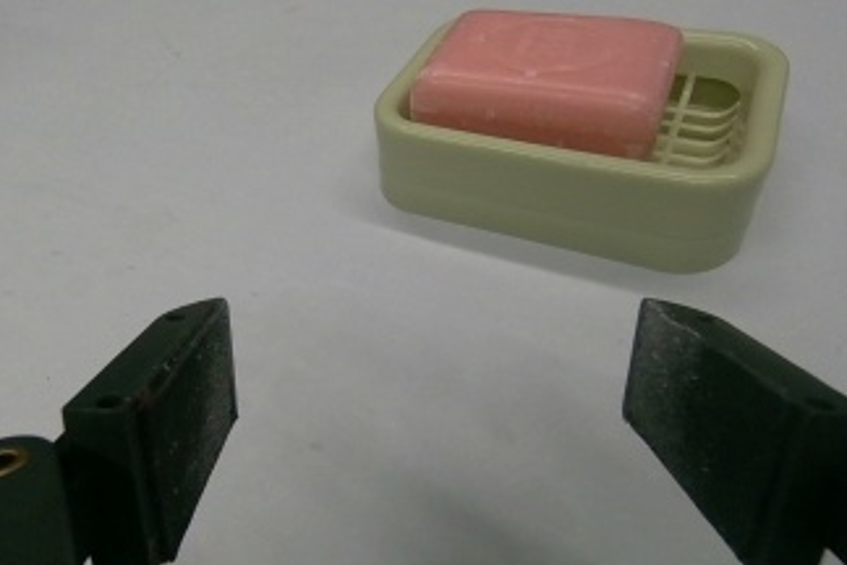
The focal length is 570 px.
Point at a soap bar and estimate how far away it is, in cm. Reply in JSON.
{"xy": [552, 79], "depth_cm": 16.8}
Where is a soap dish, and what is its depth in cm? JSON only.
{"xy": [654, 213], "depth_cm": 16.1}
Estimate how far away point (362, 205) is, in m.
0.213
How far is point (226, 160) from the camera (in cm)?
24.4
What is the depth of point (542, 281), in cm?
17.8
